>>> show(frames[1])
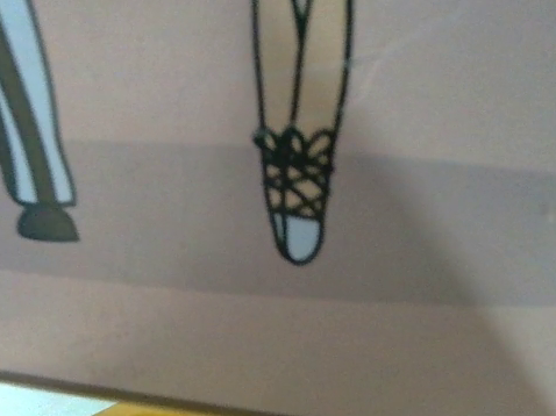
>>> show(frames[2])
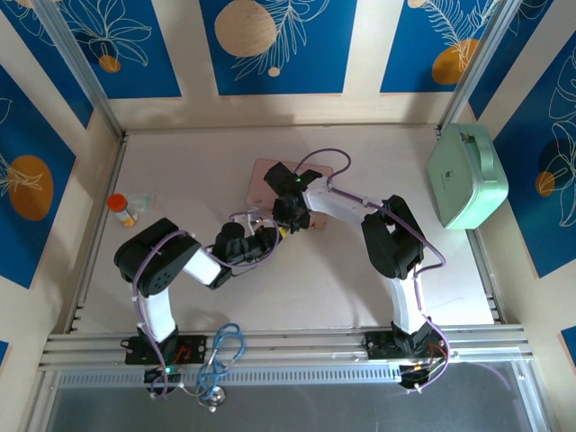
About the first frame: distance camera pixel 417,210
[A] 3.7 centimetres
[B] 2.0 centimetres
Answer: A
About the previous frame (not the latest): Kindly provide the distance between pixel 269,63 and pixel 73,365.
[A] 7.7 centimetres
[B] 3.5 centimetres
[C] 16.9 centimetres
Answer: B
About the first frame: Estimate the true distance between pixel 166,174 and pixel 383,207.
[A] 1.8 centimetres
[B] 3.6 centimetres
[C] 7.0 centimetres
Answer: A
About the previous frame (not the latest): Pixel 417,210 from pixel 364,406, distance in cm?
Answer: 1.9 centimetres
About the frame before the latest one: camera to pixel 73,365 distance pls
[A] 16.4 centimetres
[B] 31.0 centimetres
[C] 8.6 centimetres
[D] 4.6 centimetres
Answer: D
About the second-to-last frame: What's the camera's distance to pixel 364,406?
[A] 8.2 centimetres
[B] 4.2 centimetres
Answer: B
